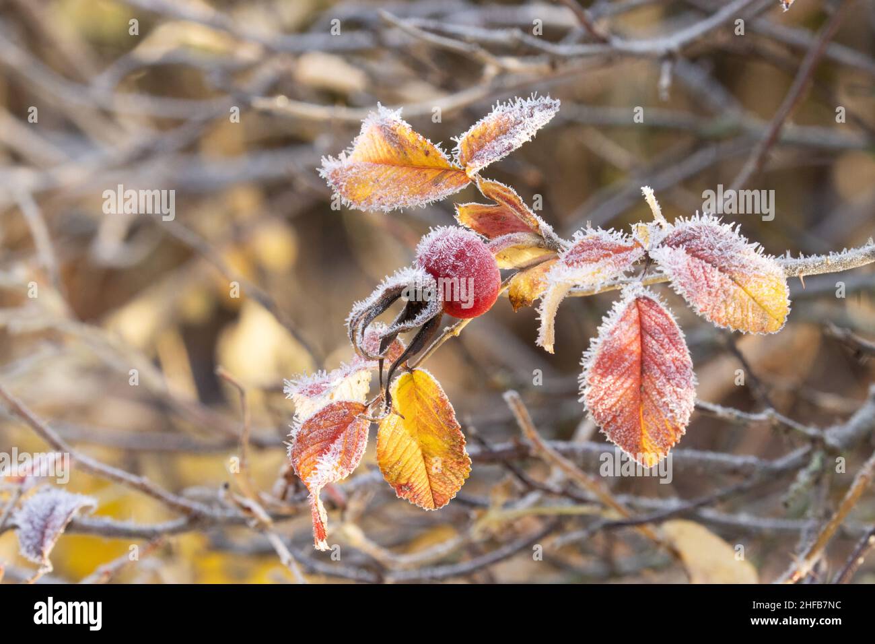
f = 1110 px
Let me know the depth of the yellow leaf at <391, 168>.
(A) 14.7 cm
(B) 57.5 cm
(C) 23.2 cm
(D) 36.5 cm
(C) 23.2 cm
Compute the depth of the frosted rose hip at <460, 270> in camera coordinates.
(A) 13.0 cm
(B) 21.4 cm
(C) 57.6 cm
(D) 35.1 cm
(B) 21.4 cm
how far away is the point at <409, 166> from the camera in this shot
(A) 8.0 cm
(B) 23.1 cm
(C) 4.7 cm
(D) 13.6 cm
(B) 23.1 cm
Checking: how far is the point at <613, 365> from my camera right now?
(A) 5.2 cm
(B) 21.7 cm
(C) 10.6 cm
(B) 21.7 cm
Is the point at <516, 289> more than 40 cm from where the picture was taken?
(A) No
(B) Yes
(A) No
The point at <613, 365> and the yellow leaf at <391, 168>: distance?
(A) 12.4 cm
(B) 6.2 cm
(B) 6.2 cm
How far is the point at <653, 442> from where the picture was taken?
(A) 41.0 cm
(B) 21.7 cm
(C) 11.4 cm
(B) 21.7 cm
